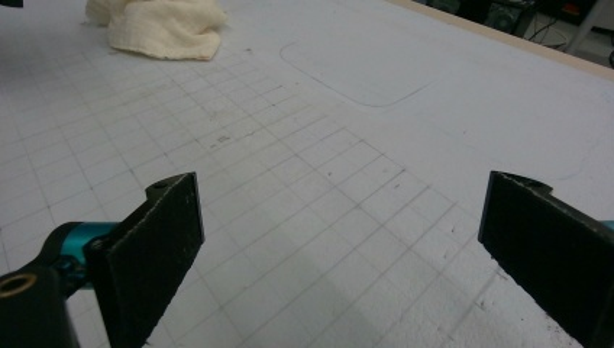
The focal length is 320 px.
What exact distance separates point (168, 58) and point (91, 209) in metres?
0.187

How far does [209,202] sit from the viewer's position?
0.190 m

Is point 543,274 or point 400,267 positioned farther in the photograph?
point 400,267

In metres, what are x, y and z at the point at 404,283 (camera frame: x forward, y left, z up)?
(0.158, -0.049, -0.055)

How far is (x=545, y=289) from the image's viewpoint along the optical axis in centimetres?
7.5

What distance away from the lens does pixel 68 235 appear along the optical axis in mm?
68

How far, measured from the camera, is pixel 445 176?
0.211 metres

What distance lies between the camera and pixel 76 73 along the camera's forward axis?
28.9 centimetres

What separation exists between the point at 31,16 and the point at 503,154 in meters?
0.524

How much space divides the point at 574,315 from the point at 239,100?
24.6 centimetres

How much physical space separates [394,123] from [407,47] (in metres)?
0.147

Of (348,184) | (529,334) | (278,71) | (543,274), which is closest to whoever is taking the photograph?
(543,274)

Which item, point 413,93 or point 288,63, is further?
point 288,63

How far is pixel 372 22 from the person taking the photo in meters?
0.393

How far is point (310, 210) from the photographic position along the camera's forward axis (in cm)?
18.8

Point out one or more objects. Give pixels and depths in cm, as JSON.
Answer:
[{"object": "cloth", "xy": [162, 26], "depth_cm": 31.2}]

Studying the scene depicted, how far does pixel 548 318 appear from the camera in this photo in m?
0.147

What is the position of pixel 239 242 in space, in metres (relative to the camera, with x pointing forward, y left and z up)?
(0.171, 0.036, -0.038)
